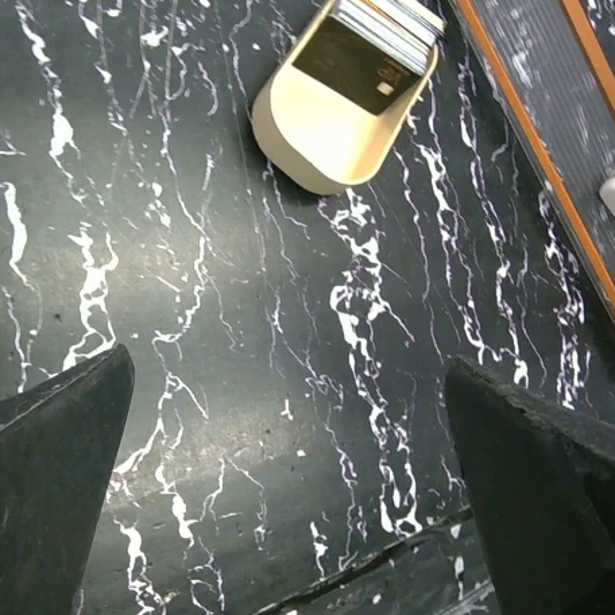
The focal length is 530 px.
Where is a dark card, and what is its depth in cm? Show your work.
Position in the image: (339, 58)
Endpoints: (311, 39), (395, 97)
Size in the image = √((395 - 311)² + (97 - 39)²) = 102 px
Actual size ≈ 8.4 cm
Distance from the camera = focal length × actual size / size in the image = 530 × 8.4 / 102 = 43.6 cm
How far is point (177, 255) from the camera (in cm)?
36.5
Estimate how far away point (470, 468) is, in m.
0.127
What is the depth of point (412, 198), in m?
0.474
